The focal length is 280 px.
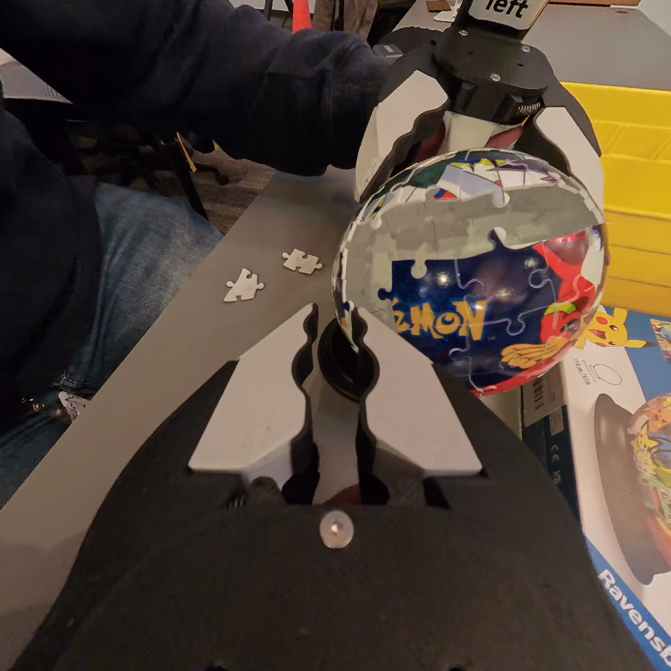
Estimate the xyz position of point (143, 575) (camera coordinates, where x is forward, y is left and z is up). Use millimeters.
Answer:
(44, 30, -37)

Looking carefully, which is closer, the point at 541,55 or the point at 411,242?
the point at 411,242

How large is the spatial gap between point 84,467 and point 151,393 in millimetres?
56

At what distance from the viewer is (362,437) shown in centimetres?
8.0

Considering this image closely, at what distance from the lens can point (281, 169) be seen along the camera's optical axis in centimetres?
31.2

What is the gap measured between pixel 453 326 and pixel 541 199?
0.186 feet

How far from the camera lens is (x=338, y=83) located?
0.767 feet

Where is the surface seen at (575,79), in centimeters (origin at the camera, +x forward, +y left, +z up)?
(59.1, -50.3, 53.8)

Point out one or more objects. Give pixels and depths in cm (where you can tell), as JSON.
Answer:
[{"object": "black ring", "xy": [345, 374]}, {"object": "ball", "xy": [472, 308], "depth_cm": 11.2}]

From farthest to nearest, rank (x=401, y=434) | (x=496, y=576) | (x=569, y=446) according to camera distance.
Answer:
(x=569, y=446) > (x=401, y=434) > (x=496, y=576)

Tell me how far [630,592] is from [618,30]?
1.399m

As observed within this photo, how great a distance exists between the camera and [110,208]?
0.990 ft

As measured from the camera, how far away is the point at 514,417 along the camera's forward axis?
198 millimetres

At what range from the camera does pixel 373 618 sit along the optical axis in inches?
1.58

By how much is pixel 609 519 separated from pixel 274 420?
158 millimetres

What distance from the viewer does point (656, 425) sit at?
0.476 ft

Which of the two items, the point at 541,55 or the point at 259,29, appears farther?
the point at 259,29

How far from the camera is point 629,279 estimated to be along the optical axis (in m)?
0.201
